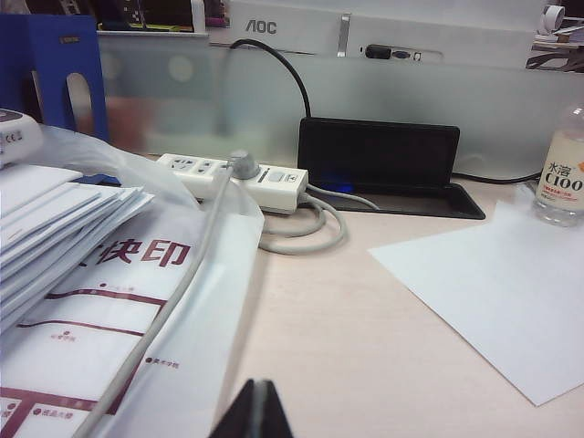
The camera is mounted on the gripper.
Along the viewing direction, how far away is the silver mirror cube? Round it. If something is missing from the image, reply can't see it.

can't see it

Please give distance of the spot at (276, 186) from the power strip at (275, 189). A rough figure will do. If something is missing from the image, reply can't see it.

4 millimeters

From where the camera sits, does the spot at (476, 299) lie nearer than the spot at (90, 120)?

yes

